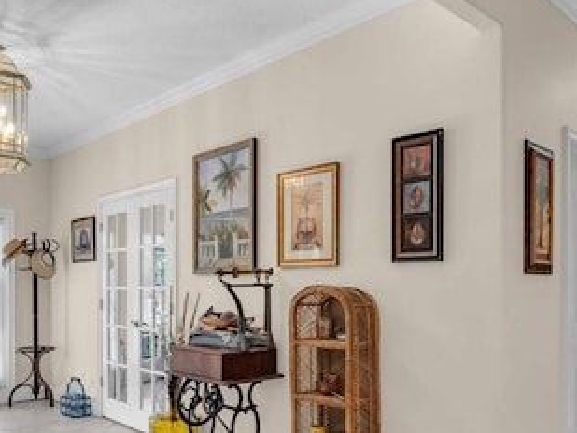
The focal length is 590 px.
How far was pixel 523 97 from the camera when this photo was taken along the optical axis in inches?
115

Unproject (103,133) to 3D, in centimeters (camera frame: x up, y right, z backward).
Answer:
(76, -175, -564)

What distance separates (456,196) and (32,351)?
195 inches

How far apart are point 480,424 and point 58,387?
16.2 feet

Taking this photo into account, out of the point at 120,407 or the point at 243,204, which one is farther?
the point at 120,407

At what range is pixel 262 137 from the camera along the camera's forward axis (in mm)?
3905

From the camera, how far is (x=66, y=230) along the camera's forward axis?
20.4 feet

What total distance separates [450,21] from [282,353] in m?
2.05

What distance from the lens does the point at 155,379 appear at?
186 inches

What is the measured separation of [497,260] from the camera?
2.68 metres

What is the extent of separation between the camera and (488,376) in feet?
8.70

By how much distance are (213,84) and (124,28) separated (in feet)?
2.84

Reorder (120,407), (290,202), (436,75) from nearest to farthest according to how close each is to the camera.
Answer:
1. (436,75)
2. (290,202)
3. (120,407)

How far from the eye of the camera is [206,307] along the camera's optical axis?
13.7ft

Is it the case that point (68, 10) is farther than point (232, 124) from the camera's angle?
No

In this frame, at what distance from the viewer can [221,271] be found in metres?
3.68

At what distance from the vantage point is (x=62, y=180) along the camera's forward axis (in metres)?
6.35

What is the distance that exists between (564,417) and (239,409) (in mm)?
1870

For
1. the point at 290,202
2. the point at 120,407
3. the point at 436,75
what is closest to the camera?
the point at 436,75

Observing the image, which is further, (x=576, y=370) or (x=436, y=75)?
(x=576, y=370)

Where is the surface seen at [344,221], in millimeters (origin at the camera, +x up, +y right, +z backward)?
(-38, 308, -3328)

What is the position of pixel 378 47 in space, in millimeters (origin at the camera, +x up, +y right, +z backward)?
(876, 468, -3277)

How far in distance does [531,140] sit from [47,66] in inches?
124
